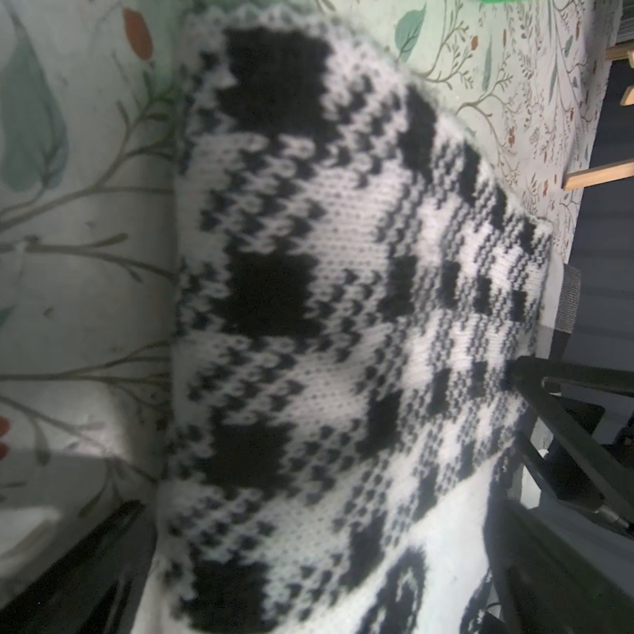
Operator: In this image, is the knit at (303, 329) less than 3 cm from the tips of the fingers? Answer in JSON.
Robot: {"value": false}
